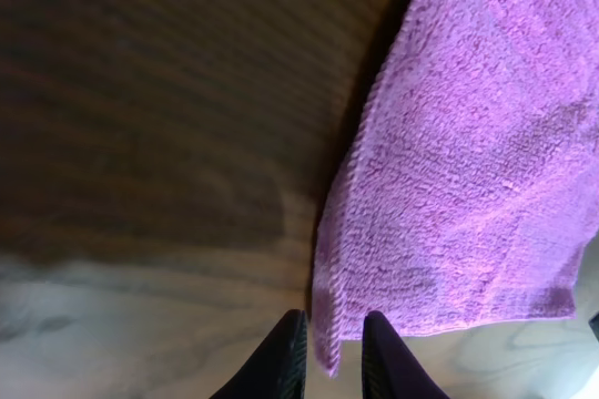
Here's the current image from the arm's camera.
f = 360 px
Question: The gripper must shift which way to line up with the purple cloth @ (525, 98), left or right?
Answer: Should be right.

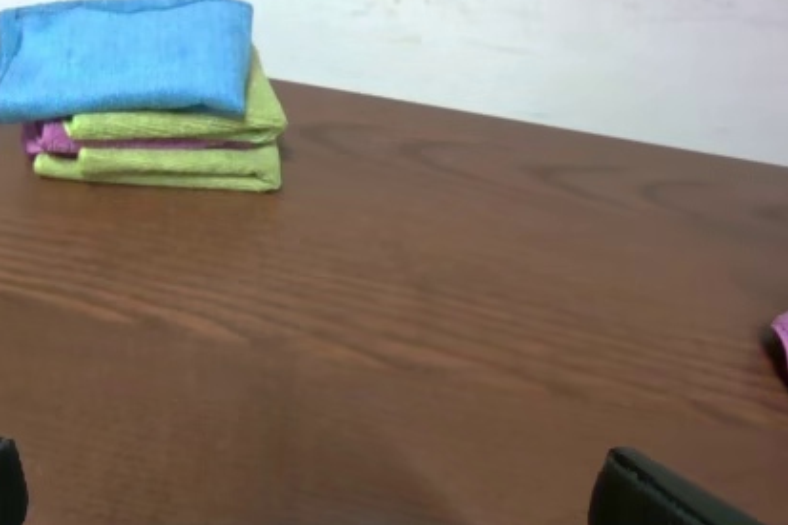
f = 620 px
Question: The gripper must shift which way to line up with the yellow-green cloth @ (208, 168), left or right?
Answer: Should be left.

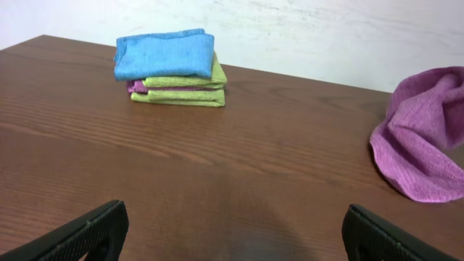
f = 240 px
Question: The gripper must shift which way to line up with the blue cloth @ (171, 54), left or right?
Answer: Should be left.

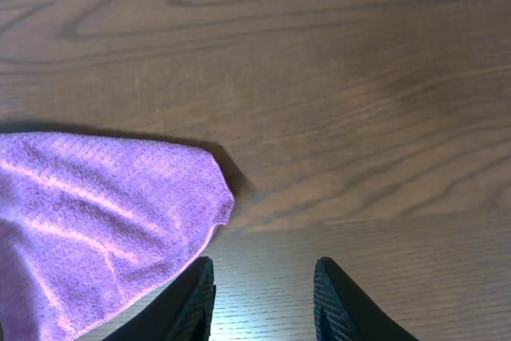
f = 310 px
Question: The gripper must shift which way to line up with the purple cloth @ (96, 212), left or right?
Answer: Should be left.

